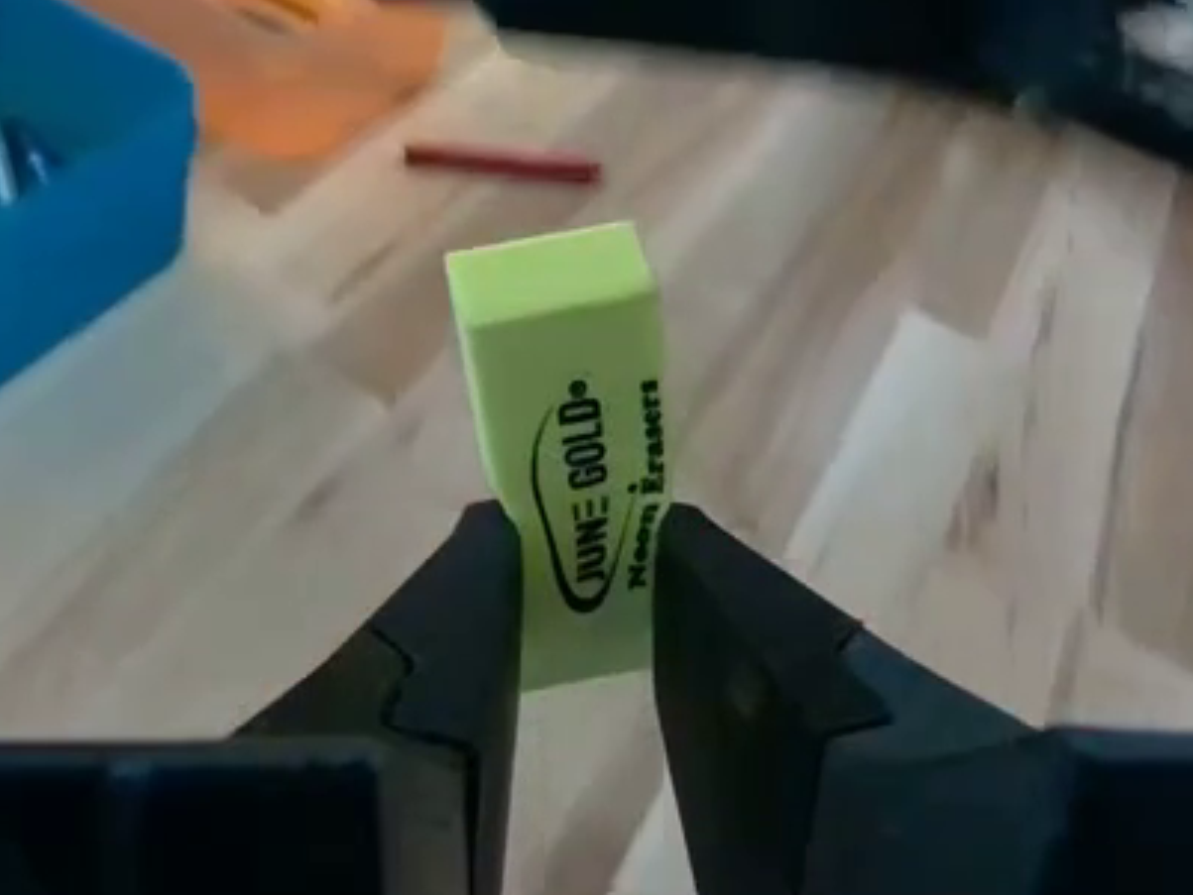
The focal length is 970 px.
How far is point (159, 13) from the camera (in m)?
0.354
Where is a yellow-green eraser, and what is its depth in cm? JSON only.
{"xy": [578, 444], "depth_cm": 10.0}
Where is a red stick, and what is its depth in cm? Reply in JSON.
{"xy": [504, 162], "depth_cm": 40.6}
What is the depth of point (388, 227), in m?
0.376
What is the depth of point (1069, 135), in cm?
49.4
